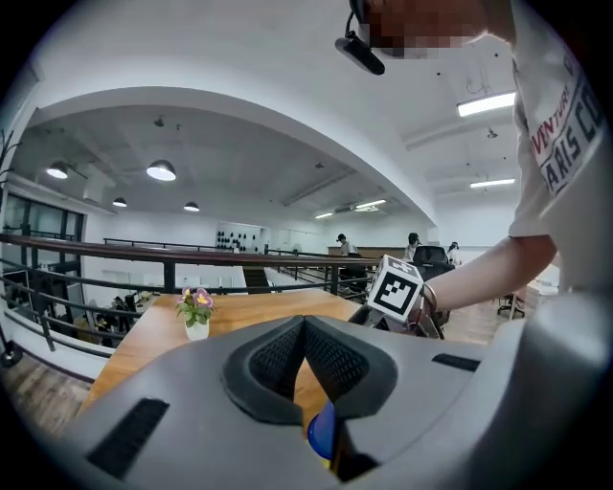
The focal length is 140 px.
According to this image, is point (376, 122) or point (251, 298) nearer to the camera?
point (251, 298)

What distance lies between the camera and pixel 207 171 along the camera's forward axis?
136.19 inches

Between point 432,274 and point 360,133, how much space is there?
180.9cm

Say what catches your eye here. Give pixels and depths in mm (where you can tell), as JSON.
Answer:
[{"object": "blue cup", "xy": [324, 435]}, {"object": "small flower pot", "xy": [196, 311], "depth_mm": 300}]

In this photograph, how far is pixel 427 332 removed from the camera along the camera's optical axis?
0.597 ft

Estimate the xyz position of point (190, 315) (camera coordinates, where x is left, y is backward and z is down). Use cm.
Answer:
(28.3, -28.7, 17.2)

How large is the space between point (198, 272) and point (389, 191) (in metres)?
6.104

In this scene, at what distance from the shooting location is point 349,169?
3.339 meters

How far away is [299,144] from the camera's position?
8.671 ft

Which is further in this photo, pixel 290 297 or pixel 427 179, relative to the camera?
pixel 427 179

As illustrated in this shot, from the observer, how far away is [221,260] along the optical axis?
2.612ft

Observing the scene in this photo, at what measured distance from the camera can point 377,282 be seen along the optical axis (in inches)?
7.73

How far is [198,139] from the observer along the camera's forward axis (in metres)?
2.215

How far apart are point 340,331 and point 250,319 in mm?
533

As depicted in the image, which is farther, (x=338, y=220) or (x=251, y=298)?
(x=338, y=220)

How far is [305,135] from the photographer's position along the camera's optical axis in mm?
1130

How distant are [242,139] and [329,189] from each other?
293.1 cm

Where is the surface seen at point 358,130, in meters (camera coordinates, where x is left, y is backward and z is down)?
(-0.696, -1.486, -1.476)
